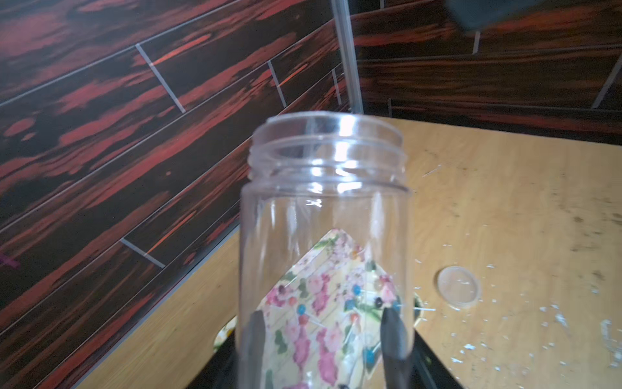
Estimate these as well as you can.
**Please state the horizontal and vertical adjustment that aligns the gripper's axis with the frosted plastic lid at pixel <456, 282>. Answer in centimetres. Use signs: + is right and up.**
21.1, -17.2

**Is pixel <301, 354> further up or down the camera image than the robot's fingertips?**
down

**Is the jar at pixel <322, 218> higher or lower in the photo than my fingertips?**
higher

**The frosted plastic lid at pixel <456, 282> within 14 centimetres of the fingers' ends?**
nope

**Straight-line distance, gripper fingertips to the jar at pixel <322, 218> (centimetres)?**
5.7

